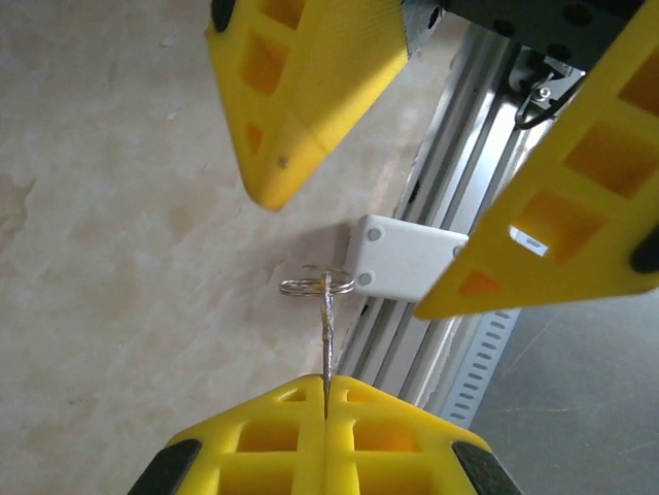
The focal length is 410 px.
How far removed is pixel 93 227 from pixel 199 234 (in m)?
0.07

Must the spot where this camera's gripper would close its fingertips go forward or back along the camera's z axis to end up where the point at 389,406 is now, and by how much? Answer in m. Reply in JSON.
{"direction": "back", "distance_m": 0.018}

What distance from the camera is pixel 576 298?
0.06 meters

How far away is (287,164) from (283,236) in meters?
0.24

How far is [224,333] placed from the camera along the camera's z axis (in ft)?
1.08

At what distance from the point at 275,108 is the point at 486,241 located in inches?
1.84

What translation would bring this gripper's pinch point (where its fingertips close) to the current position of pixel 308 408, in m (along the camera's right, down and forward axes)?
(-0.003, -0.005, -0.019)

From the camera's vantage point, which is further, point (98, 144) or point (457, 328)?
point (457, 328)

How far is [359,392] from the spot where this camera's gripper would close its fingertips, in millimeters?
14

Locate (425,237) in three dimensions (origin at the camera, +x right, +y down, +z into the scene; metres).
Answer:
(0.084, -0.011, 0.331)

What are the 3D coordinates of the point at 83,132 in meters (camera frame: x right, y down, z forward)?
(-0.170, -0.084, 0.285)

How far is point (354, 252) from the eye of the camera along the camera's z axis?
0.33 meters

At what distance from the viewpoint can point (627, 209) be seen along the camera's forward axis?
0.06m

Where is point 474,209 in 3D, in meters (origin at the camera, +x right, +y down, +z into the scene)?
(0.139, -0.038, 0.371)

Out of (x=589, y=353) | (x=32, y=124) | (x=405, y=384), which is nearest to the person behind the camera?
(x=32, y=124)

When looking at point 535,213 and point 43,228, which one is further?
point 43,228

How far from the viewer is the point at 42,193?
284mm

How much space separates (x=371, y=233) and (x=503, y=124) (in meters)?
0.17

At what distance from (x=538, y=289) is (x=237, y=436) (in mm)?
55

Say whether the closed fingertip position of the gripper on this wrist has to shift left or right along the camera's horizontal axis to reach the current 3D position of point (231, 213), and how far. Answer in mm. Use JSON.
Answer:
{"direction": "left", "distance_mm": 72}

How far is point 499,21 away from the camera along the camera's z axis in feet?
0.35

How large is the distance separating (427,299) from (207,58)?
288 millimetres

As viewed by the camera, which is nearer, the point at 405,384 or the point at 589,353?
the point at 405,384

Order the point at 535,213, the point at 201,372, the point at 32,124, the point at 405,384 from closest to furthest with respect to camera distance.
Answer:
the point at 535,213
the point at 32,124
the point at 201,372
the point at 405,384

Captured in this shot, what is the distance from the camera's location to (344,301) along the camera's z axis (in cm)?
35.1

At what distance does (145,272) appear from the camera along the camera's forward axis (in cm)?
30.8

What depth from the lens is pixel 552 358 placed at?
0.42m
